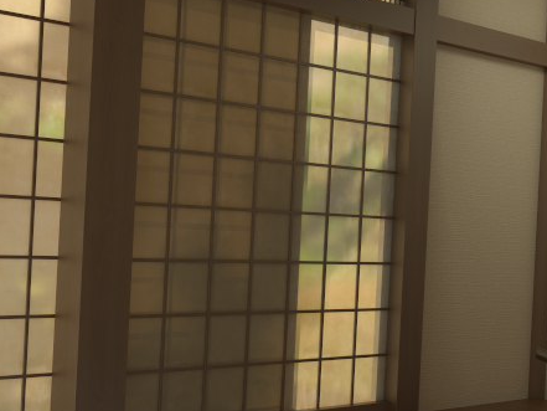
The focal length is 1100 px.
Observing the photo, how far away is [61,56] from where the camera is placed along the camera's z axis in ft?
15.5

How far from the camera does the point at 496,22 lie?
6.60m

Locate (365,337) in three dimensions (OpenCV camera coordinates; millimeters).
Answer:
(495, 708, 5906)

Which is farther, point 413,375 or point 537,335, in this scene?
point 537,335

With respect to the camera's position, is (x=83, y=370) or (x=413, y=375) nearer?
(x=83, y=370)

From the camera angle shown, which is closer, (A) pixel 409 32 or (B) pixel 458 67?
(A) pixel 409 32

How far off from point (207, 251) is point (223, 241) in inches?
4.3

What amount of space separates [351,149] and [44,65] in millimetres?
1810

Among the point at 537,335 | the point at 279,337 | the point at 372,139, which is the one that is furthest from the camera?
the point at 537,335

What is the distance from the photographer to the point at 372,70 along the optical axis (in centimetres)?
589

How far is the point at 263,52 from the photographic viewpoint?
5.36 meters

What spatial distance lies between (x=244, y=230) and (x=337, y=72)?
40.2 inches

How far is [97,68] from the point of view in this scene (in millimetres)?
4607

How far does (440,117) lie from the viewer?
6263 millimetres

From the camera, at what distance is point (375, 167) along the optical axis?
592 centimetres

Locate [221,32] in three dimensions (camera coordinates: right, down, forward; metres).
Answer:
(-0.24, -0.81, 5.17)

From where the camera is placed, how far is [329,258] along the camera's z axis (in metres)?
5.70

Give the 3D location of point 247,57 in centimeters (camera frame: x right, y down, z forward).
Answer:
(-12, -71, 529)

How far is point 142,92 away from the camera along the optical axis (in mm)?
4878

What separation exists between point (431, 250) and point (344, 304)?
739 mm

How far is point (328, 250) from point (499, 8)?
6.57ft

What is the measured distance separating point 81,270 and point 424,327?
2366 millimetres

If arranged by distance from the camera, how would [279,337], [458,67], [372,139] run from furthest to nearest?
1. [458,67]
2. [372,139]
3. [279,337]
